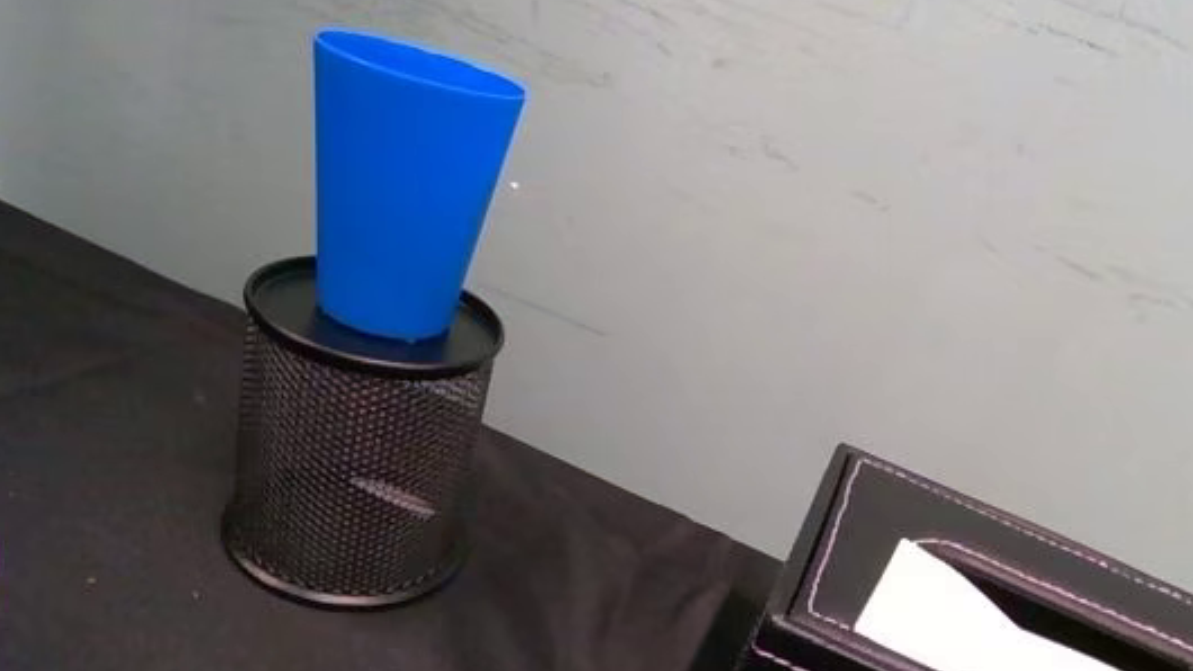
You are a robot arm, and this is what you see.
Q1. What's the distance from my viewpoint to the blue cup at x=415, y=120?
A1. 0.244 m

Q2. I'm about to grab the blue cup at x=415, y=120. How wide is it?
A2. 0.051 m

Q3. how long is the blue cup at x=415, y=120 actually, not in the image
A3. 0.094 m

